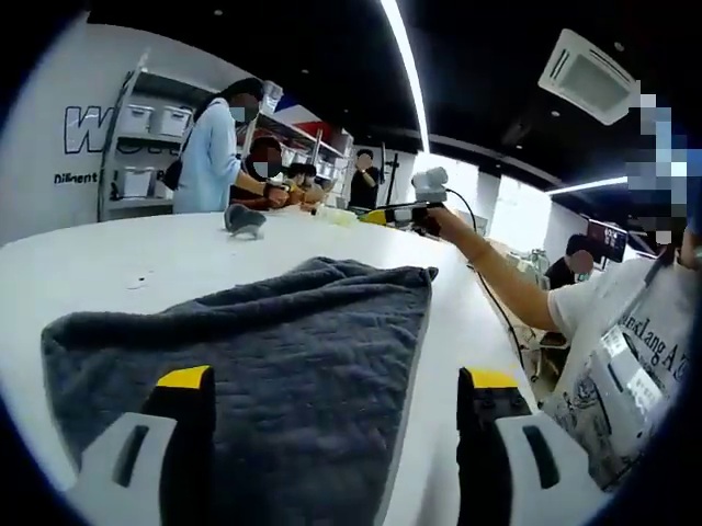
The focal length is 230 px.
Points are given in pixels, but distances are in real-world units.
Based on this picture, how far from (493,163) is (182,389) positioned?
6.360 metres

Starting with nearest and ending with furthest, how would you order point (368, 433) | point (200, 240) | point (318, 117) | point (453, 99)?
point (368, 433)
point (200, 240)
point (453, 99)
point (318, 117)

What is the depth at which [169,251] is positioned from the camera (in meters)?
0.403

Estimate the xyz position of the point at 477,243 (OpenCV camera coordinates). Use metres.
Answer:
(0.261, -0.042, 0.400)

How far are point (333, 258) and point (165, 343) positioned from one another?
500 mm

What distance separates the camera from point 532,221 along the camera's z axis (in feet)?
14.258

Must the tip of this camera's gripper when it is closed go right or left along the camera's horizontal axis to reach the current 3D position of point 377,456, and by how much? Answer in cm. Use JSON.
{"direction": "right", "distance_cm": 2.6}

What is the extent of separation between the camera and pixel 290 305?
0.291m

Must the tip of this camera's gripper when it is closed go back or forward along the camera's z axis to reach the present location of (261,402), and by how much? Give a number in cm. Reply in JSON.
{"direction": "forward", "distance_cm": 2.6}

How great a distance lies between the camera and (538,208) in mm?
4217

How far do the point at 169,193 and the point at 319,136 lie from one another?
2.685 m

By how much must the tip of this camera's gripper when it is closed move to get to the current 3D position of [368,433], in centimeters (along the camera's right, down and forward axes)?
(2.0, 7.8, 1.8)

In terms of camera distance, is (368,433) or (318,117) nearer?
(368,433)

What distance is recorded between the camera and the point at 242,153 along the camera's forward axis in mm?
2133

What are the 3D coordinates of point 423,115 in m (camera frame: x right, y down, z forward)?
(1.285, -2.429, 3.015)

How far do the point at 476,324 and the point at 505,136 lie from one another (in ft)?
15.315

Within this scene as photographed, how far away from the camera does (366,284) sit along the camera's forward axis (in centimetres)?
43.4

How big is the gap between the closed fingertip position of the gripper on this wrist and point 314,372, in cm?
9.6

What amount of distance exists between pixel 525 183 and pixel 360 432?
21.378 feet

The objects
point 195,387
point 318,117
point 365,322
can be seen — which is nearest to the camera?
point 195,387

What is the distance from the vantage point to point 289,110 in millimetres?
3409

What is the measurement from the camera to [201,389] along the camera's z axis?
74mm

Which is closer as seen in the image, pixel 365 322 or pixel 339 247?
pixel 365 322

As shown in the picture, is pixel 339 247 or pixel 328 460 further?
pixel 339 247

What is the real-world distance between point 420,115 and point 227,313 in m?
4.001

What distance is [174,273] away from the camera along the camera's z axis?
32.2 centimetres

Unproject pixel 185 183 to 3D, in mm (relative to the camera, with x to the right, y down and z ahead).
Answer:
(-796, -410, 907)
